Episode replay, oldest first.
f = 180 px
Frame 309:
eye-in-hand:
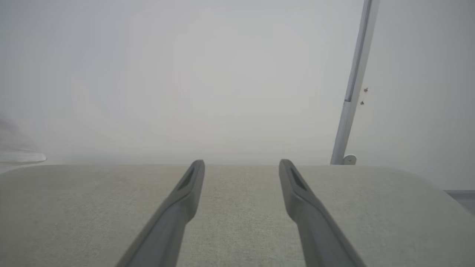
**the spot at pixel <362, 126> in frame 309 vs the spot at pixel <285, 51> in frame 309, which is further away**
The spot at pixel <362, 126> in frame 309, I'd say.

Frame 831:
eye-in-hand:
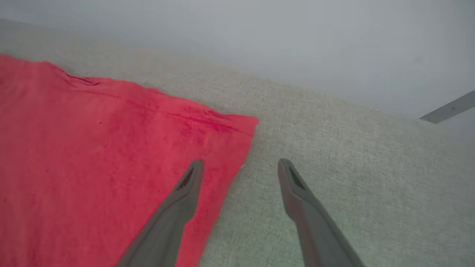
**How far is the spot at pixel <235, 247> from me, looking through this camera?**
14.4 centimetres.

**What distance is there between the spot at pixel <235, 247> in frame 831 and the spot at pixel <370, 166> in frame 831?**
It comes to 14.4 centimetres.

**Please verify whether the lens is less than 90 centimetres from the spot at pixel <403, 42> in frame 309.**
yes

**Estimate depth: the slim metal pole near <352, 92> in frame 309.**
Looks like 50.0 centimetres.

